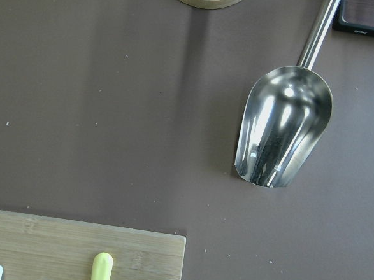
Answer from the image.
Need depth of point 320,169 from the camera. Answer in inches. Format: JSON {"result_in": 14.5}
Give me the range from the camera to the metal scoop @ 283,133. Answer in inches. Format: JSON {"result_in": 13.6}
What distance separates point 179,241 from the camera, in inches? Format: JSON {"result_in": 13.8}
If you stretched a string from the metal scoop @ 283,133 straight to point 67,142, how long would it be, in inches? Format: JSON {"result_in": 10.5}
